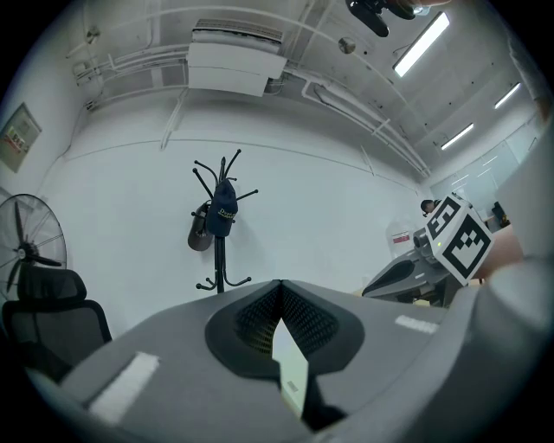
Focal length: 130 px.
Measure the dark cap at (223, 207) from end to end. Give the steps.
Actual size ≈ 23.2 cm
Edges: (214, 234), (231, 185)
Size in the image = √((231 − 214)² + (234 − 185)²) = 52 px
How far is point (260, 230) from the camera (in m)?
0.838
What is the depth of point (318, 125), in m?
1.646
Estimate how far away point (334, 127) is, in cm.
180.5
